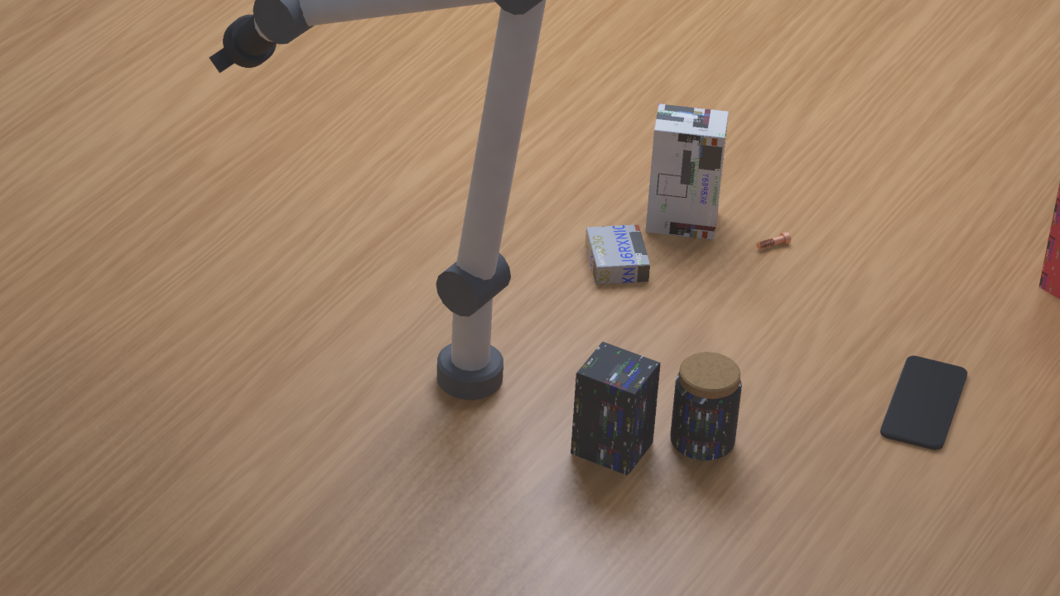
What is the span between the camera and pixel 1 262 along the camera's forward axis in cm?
353.0

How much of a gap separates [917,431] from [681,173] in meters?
0.480

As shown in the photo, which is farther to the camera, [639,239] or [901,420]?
[639,239]

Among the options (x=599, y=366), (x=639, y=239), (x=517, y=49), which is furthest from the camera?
(x=639, y=239)

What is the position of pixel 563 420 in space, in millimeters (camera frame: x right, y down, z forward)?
(40, 146, 3339)

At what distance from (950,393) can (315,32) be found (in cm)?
111.7

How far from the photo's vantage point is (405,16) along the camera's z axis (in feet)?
13.180

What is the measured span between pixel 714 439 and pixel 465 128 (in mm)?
735

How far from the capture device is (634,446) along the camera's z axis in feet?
10.670

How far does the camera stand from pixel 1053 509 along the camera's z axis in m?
3.253

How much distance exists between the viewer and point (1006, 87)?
3.942 metres

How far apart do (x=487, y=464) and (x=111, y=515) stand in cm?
44.0

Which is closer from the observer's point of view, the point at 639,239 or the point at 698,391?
the point at 698,391

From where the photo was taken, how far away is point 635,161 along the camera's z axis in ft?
12.340

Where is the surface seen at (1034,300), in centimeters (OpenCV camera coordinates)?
(64.5, 0.3, 356.2)

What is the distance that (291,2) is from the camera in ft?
10.156

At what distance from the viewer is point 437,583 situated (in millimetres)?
3112
